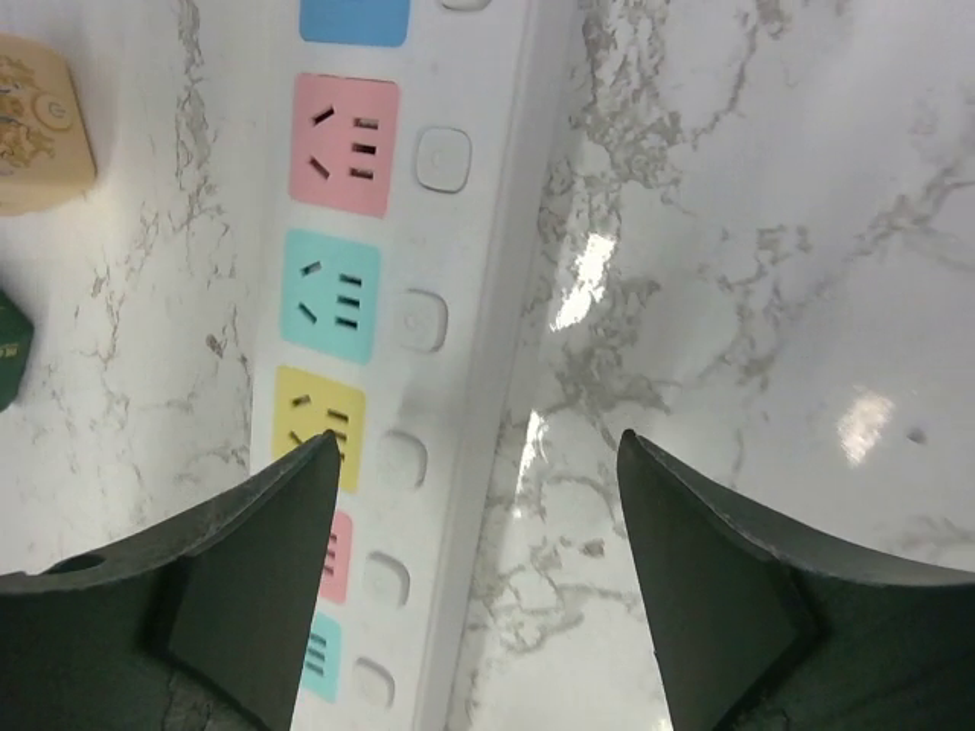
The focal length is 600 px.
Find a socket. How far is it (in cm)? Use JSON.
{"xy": [343, 125], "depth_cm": 15.8}
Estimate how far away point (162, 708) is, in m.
0.070
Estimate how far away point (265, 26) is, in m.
0.198
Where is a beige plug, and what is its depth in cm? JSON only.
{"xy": [46, 153], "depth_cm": 22.7}
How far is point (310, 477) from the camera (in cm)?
12.3
